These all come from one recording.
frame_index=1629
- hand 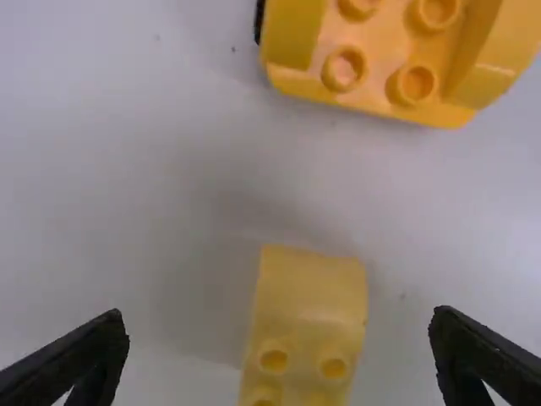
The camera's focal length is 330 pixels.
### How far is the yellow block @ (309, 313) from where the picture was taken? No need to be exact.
3 inches

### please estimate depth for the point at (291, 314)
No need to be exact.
3 inches

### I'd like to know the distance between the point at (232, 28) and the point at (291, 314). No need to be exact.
3 inches

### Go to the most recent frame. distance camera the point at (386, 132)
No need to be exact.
4 inches

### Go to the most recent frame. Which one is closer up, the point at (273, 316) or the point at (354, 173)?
the point at (273, 316)

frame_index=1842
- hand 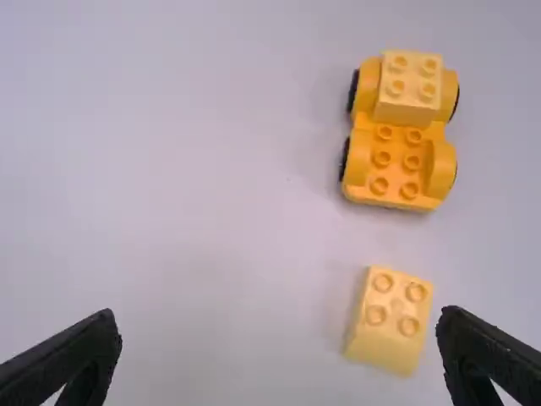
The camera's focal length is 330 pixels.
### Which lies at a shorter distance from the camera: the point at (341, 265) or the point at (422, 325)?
the point at (422, 325)

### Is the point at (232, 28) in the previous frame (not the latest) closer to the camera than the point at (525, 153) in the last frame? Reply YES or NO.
YES

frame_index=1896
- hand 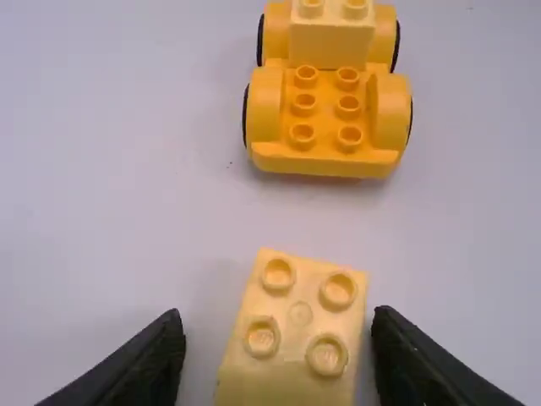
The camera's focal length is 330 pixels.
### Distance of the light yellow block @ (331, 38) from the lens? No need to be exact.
5 inches

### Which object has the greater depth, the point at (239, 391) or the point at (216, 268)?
the point at (216, 268)

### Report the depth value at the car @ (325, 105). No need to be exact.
5 inches

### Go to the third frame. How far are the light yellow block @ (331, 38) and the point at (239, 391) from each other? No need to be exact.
5 inches

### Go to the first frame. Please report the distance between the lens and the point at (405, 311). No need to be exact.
5 inches

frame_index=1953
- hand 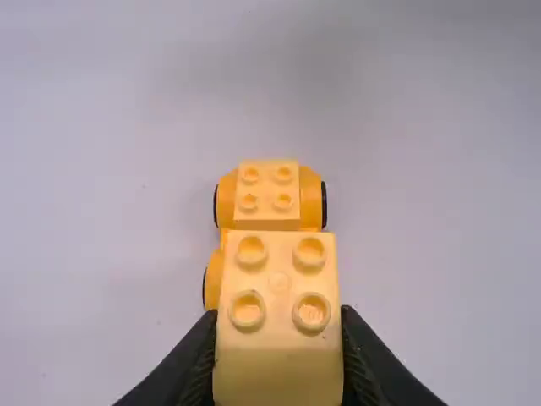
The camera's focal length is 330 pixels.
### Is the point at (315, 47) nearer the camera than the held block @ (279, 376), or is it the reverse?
the held block @ (279, 376)

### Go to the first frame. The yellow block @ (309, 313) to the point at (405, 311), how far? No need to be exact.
2 inches

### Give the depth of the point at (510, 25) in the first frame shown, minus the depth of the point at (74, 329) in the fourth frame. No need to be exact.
-4 inches

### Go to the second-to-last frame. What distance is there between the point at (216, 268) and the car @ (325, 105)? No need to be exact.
3 inches

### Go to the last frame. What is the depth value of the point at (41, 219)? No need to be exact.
8 inches

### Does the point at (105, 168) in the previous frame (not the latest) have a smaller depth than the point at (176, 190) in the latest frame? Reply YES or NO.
YES

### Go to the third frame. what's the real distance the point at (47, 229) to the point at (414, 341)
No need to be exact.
5 inches

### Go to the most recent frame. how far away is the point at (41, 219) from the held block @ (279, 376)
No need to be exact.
8 inches

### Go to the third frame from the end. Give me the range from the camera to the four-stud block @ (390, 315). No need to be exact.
6 inches

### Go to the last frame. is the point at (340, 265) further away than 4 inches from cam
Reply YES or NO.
YES

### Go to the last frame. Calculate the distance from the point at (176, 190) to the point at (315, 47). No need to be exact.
7 inches

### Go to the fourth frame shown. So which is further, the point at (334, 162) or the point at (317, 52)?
the point at (317, 52)

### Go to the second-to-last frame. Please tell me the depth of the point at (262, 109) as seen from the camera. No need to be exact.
4 inches

